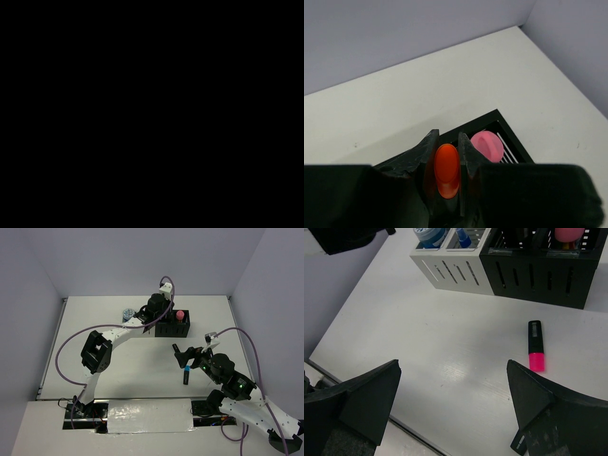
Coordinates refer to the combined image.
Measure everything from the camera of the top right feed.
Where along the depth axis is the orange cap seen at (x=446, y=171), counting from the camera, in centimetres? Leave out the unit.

10.9

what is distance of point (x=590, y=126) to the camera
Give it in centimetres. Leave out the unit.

43.0

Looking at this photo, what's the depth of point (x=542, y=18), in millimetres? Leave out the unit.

531

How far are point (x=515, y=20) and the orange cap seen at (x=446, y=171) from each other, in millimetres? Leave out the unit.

567

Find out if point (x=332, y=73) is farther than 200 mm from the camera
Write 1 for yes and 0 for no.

1

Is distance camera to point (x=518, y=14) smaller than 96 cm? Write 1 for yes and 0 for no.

1

